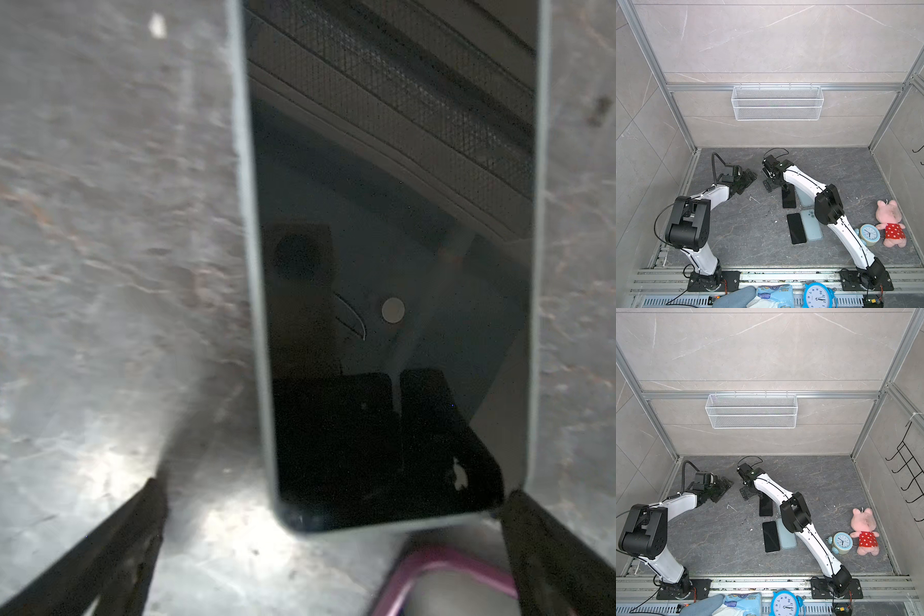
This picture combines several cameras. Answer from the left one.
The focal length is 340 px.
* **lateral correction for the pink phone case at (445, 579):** 3.4 cm right.
